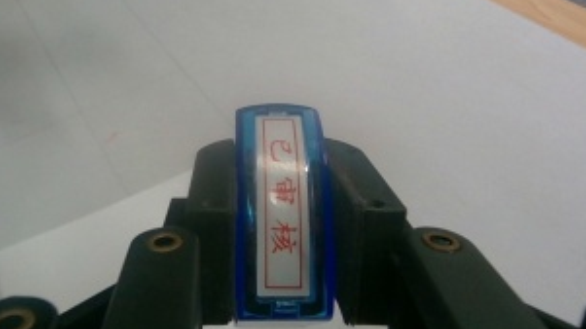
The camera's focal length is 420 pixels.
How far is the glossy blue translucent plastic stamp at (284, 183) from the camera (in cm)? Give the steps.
Real size ≈ 4.6 cm
Opposite edges: (284, 106), (284, 320)
Apparent size = 320 - 106 = 214 px
Distance = focal length × real size / apparent size = 420 × 4.6 / 214 = 9.0 cm
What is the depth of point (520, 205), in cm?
26.9
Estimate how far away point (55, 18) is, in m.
0.426
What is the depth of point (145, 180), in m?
0.295
